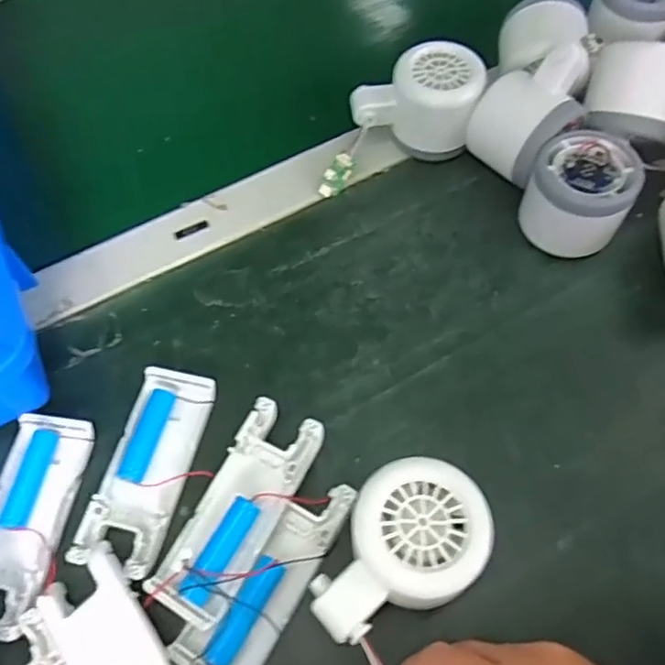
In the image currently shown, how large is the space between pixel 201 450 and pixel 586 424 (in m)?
0.21

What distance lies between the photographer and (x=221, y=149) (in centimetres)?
43.5

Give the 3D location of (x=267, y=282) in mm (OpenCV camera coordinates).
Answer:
(-40, -31, 379)

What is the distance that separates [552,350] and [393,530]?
0.510 feet

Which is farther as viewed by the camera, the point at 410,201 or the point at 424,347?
the point at 410,201

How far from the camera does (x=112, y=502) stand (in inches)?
12.29

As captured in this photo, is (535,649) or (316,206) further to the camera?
(316,206)

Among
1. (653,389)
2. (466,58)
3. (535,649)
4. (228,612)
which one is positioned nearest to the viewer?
(535,649)

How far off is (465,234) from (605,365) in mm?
117

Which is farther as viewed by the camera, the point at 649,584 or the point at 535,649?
the point at 649,584

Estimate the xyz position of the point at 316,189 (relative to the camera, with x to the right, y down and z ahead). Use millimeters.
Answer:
(-11, -96, 404)

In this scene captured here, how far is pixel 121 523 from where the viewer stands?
30.4cm

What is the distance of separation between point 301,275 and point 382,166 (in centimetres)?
10.1

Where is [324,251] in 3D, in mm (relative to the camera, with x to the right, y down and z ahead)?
(-5, -52, 388)

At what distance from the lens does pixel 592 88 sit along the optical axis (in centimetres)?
39.8

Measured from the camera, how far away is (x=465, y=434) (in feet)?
1.07

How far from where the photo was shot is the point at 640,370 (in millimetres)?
343

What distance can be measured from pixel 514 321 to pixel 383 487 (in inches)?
5.80

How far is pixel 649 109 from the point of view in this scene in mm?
378

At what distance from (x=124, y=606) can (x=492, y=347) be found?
232 millimetres

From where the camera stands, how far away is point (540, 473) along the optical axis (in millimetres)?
316

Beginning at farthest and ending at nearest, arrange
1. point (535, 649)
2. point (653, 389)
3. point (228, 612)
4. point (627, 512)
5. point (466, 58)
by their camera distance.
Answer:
point (466, 58) → point (653, 389) → point (627, 512) → point (228, 612) → point (535, 649)

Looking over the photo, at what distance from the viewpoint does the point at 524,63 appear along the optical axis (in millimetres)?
395
